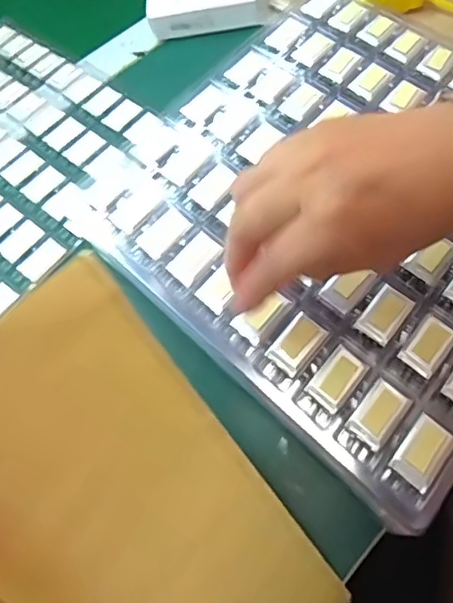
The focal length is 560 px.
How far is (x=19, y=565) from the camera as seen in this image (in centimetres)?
26.1

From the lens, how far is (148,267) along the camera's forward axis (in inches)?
13.15

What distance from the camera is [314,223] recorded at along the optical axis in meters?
0.229

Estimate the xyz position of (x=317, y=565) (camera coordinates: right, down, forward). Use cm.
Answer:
(4.8, 13.0, 31.3)

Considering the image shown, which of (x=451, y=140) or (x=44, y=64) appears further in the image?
(x=44, y=64)

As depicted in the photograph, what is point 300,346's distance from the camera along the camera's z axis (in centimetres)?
30.3

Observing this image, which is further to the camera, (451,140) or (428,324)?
(428,324)

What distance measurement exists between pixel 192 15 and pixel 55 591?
421 millimetres

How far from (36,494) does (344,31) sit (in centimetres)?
33.3

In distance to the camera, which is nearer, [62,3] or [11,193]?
[11,193]

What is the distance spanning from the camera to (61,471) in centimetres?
25.5

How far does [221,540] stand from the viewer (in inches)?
11.76

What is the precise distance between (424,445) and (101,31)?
0.728 m

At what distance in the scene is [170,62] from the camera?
488mm

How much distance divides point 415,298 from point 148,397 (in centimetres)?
14.6

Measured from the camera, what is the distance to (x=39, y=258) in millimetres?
425

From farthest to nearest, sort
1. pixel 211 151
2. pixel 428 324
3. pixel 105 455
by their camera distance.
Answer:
pixel 211 151 → pixel 428 324 → pixel 105 455

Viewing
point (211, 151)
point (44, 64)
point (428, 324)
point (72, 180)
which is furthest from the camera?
point (44, 64)

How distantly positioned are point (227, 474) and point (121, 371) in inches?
3.02

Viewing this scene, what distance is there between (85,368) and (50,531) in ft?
0.230

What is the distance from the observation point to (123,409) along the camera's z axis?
256 mm

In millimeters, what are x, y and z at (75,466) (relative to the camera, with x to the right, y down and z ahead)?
(-60, 64, 257)

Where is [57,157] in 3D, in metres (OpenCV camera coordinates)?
(-0.137, -0.119, 0.459)
